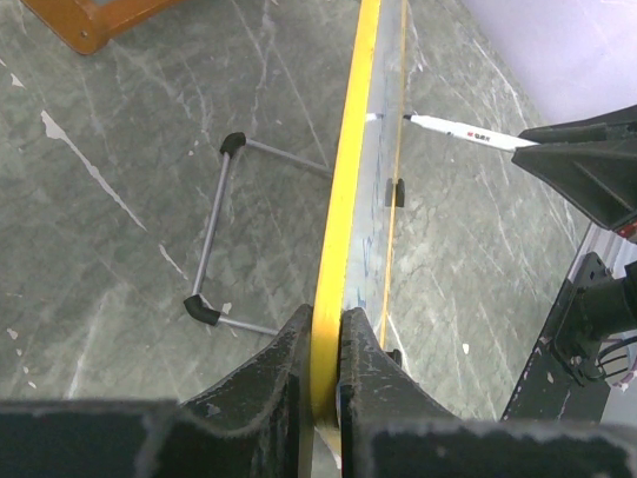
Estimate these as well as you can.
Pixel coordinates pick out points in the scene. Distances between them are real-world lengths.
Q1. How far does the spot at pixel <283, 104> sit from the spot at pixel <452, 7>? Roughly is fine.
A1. 38 cm

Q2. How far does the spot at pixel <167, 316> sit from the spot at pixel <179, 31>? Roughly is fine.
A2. 24 cm

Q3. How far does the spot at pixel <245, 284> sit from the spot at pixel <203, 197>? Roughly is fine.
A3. 7 cm

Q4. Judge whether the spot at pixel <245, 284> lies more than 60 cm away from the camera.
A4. nope

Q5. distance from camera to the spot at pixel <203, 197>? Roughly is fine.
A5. 38 cm

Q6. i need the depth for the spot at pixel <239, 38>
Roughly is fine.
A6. 46 cm

